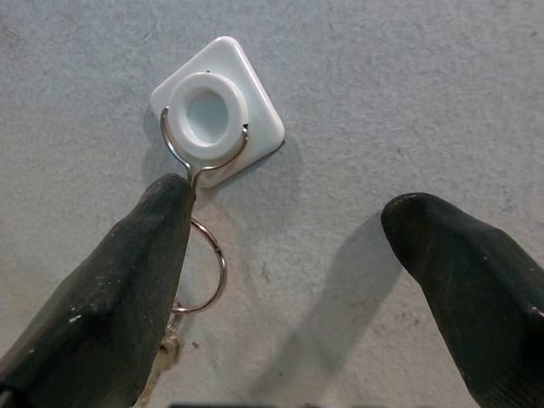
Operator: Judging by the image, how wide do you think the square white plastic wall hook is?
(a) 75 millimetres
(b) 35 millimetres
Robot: (b)
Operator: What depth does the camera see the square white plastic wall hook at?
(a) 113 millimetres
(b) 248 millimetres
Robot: (a)
